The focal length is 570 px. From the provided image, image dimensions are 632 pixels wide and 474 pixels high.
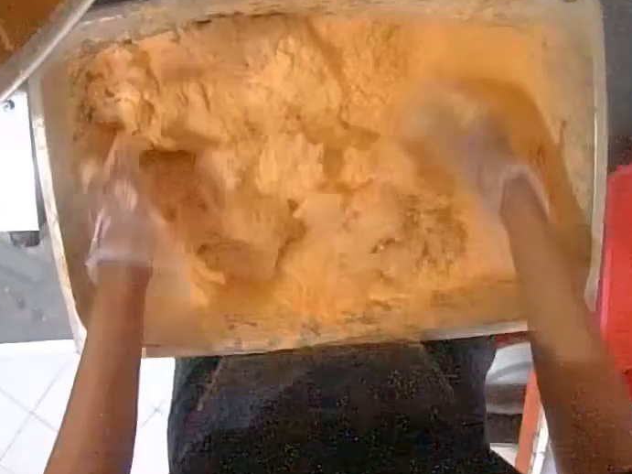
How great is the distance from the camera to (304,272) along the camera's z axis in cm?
59.4

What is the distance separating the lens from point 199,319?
0.565 meters

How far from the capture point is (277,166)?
0.538 m

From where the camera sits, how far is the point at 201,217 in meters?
0.543

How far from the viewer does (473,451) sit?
1.327ft

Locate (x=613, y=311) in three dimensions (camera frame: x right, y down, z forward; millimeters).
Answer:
(387, 87, 653)

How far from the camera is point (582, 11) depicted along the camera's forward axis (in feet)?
1.539

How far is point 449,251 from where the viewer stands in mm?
614

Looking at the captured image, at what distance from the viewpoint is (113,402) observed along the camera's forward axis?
0.407m

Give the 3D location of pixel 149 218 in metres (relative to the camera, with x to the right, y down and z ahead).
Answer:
(-0.138, -0.017, 0.457)

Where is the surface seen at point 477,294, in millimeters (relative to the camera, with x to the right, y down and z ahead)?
(176, 60, 592)

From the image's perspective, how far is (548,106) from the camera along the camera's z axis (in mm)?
566
